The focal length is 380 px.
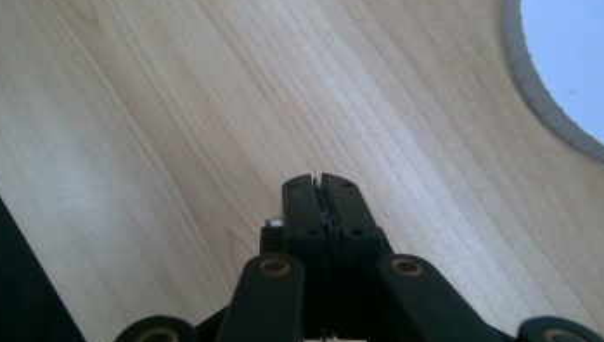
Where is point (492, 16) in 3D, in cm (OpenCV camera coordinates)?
(10.2, -8.3, 20.9)

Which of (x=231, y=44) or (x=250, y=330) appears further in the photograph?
(x=231, y=44)

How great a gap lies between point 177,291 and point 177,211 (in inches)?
1.73

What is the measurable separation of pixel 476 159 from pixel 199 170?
14.9 centimetres

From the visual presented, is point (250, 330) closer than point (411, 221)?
Yes

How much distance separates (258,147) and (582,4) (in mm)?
180

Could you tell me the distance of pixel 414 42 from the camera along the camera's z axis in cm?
20.9

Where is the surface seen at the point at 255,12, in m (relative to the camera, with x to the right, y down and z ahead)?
(-0.026, -0.088, 0.211)

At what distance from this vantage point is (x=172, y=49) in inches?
8.28

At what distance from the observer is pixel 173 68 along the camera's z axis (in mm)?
210

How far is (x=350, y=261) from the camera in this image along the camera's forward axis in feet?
0.264

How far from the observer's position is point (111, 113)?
0.209m

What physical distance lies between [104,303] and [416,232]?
0.578ft

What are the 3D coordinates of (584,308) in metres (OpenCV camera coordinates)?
(0.146, 0.072, 0.199)

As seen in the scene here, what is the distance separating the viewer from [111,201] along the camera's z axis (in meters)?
0.206

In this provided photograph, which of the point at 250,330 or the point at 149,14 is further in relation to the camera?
the point at 149,14

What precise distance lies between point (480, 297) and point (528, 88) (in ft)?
0.369

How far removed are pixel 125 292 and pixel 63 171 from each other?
0.078 meters

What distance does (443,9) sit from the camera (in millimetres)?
210

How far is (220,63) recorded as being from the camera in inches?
8.24

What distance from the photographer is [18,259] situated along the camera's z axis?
0.837ft
